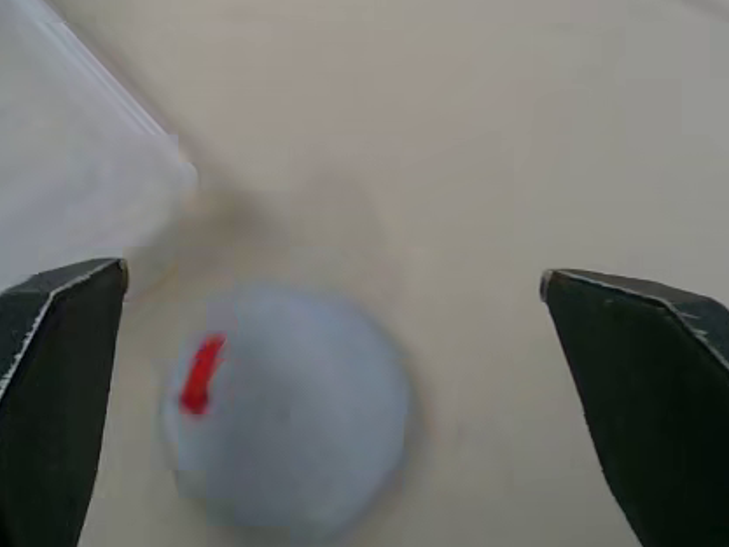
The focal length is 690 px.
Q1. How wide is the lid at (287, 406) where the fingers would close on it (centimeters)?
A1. About 4.9 cm across.

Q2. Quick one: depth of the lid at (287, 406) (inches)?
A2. It's about 5.6 in away.

